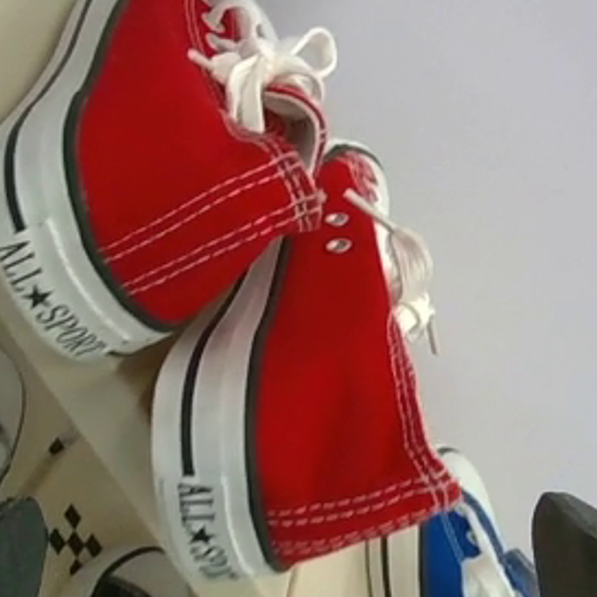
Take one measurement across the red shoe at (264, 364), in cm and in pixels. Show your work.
Real size ≈ 6.5 cm
Edge pixels: (161, 378), (406, 345)
Apparent size = √((406 − 161)² + (378 − 345)²) = 247 px
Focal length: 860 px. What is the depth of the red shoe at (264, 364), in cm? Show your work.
Distance = focal length × real size / apparent size = 860 × 6.5 / 247 = 22.6 cm
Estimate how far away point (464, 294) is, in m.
0.486
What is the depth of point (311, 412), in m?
0.215
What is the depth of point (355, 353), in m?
0.222
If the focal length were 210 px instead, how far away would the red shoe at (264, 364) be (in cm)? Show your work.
Distance = focal length × real size / apparent size = 210 × 6.5 / 247 = 5.5 cm
